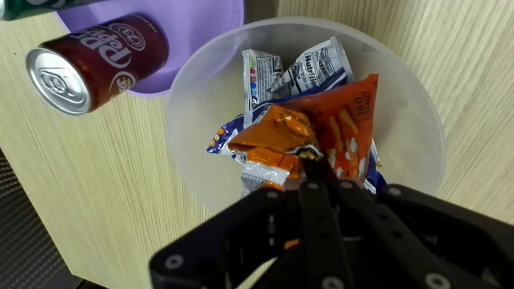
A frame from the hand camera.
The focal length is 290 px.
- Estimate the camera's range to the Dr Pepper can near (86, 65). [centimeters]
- about 20.8 cm
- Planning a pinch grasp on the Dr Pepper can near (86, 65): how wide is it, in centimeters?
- about 5.5 cm
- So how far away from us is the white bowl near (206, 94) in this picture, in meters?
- about 0.258 m
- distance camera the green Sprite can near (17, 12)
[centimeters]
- about 19.9 cm
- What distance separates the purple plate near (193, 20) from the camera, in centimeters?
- about 26.9 cm
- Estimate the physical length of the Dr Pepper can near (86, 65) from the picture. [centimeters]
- about 11.3 cm
